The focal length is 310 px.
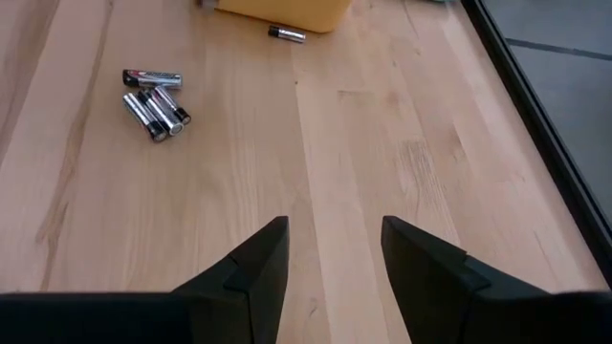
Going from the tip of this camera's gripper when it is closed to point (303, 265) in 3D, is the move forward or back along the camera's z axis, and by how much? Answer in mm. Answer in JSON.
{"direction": "forward", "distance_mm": 139}

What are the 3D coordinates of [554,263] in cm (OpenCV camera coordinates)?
(24.9, 8.9, 30.9)

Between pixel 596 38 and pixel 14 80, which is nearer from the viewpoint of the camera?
pixel 14 80

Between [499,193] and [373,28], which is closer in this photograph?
[499,193]

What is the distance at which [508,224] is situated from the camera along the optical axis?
31.8 cm

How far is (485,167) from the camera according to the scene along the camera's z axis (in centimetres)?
34.7

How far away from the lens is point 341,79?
0.356 metres

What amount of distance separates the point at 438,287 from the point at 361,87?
1.041ft

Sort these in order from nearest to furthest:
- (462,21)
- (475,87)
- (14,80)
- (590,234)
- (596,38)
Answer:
(14,80), (590,234), (475,87), (462,21), (596,38)

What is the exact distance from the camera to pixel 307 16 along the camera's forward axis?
35.8cm

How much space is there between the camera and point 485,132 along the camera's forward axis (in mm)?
375

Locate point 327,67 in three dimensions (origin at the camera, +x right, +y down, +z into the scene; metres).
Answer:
(0.024, -0.125, 0.359)

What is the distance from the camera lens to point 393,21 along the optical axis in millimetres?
435

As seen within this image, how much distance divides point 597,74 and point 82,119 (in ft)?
10.612

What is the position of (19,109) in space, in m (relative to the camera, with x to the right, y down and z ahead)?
(-0.234, -0.053, 0.250)

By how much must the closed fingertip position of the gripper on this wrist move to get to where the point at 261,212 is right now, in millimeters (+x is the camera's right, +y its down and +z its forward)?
(-49, 13, 151)

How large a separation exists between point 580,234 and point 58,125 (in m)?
0.522

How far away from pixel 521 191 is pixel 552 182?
0.055 meters

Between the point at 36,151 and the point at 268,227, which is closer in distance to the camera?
the point at 268,227

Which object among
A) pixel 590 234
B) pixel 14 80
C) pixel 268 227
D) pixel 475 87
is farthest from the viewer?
pixel 475 87

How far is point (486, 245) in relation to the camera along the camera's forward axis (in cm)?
29.9

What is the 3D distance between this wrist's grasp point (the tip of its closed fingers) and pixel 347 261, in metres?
0.160

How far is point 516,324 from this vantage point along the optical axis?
0.047 meters

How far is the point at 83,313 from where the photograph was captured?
3.6cm

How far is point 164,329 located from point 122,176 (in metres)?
0.247

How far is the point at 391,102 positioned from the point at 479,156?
0.118m

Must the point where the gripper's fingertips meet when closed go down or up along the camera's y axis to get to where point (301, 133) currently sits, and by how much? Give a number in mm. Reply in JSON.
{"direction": "up", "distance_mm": 60}
